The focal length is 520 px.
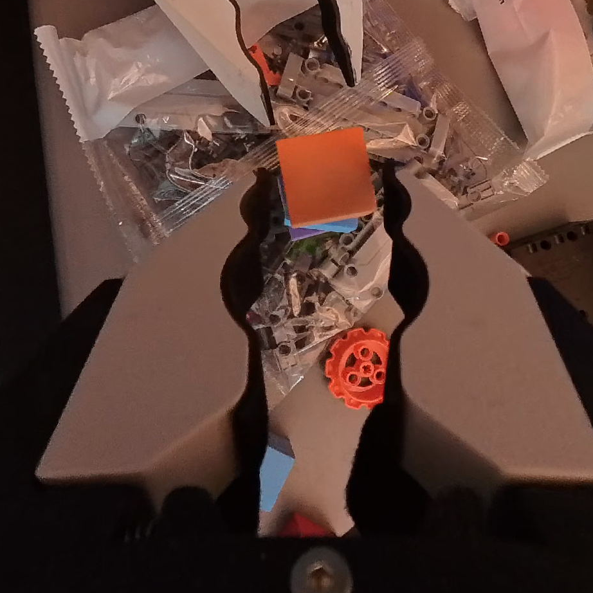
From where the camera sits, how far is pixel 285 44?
243mm

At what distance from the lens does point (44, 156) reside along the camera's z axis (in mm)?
246

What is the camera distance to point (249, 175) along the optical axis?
0.396 feet

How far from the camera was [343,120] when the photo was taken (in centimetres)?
23.7

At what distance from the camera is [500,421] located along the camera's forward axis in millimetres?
70

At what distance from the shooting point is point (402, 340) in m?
0.082

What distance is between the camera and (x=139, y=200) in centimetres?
24.4

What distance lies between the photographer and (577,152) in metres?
0.284

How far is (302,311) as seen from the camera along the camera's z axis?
254 millimetres
